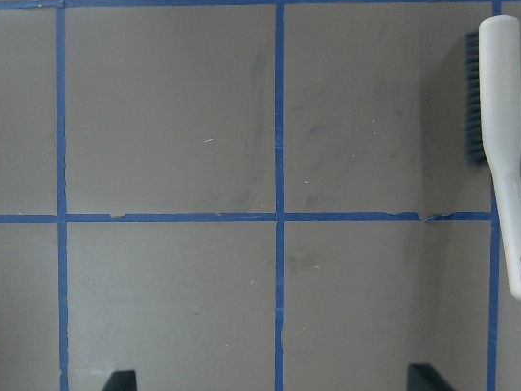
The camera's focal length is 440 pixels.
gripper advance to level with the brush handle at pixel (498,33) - 29.5 centimeters
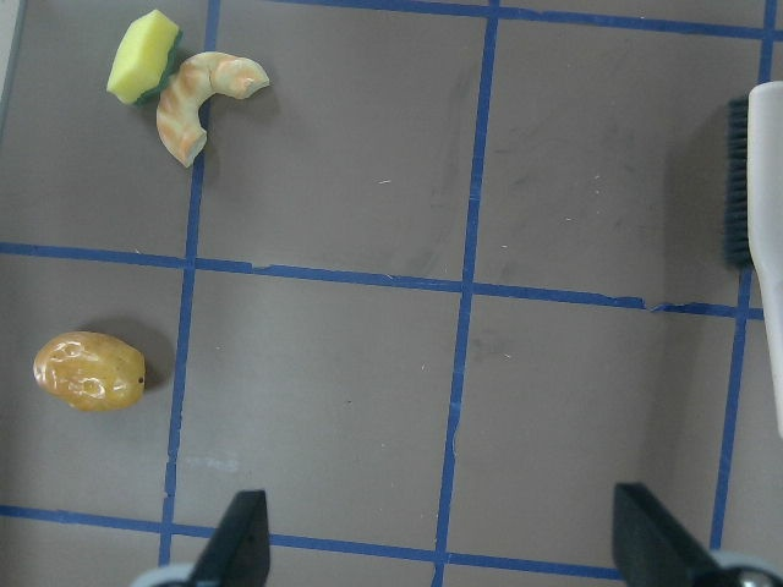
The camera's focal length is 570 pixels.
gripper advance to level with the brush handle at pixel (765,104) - 29.1 centimeters
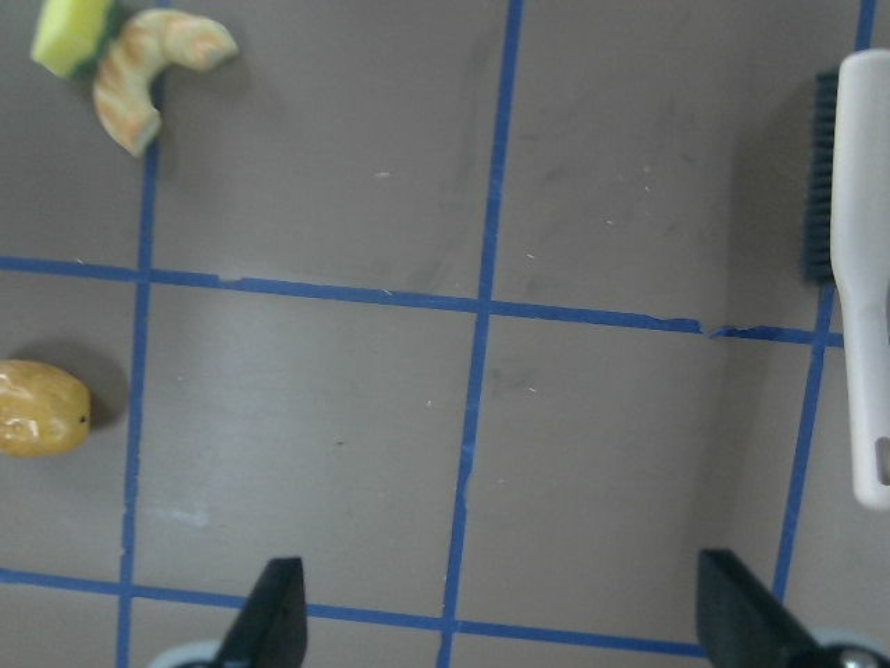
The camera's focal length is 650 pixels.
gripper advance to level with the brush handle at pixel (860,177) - 24.4 centimeters
